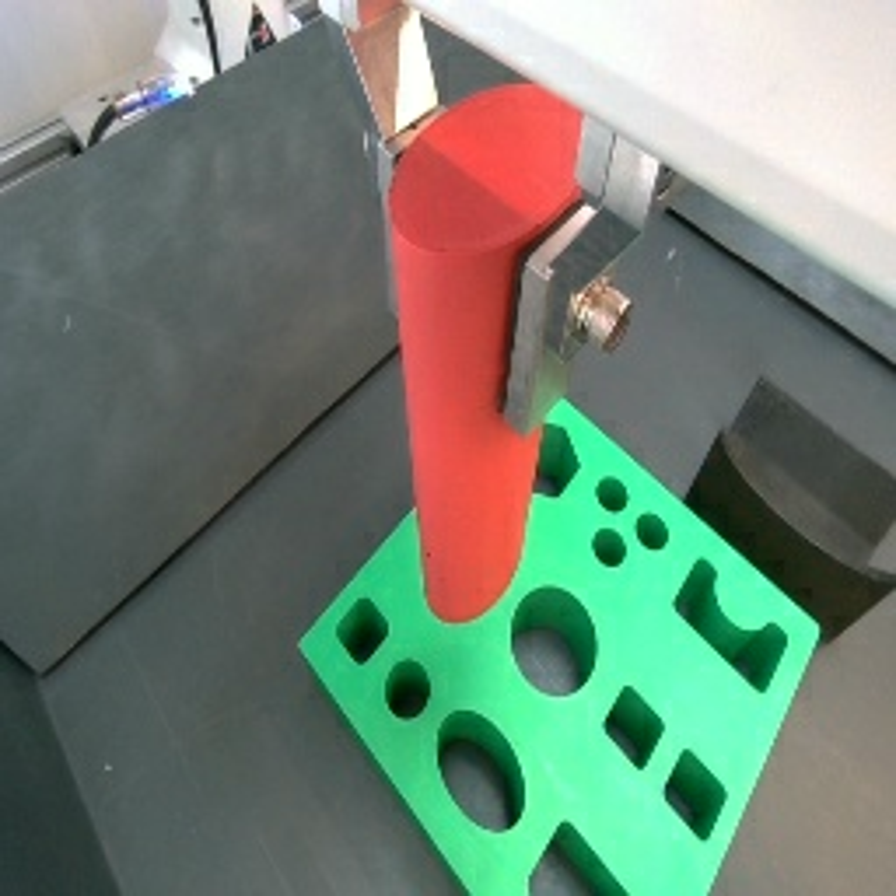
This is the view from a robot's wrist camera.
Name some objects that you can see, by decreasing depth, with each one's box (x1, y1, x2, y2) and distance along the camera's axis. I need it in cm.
1. black curved block: [686, 382, 896, 640]; 41.5 cm
2. green shape sorter board: [301, 402, 819, 896]; 29.8 cm

